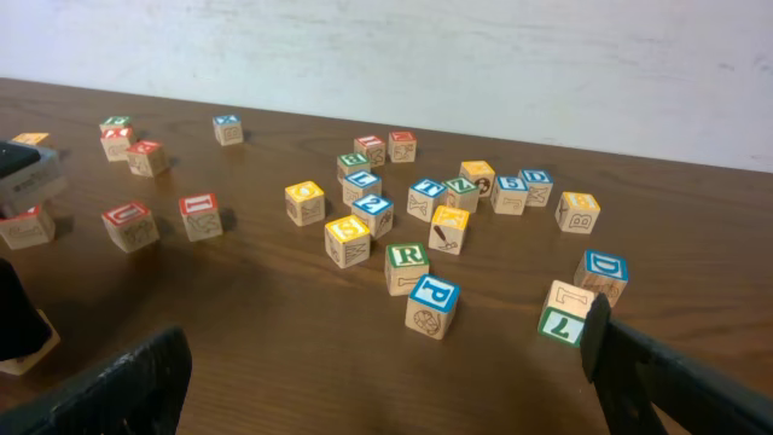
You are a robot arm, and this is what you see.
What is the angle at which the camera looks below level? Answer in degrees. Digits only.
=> 35
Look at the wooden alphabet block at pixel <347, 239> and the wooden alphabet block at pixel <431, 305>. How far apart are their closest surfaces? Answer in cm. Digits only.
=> 7
